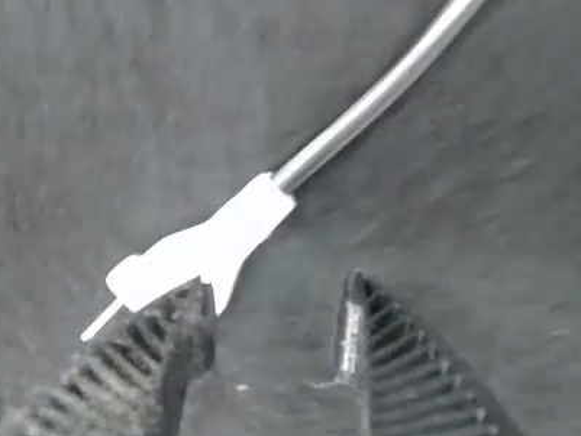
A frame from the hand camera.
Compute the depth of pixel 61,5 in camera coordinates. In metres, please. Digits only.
0.125
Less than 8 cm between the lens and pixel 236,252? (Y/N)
N
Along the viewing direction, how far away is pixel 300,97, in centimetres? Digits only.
13.0
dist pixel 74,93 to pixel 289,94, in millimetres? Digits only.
44
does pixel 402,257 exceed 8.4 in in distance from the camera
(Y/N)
N
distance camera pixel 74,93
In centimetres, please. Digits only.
13.2
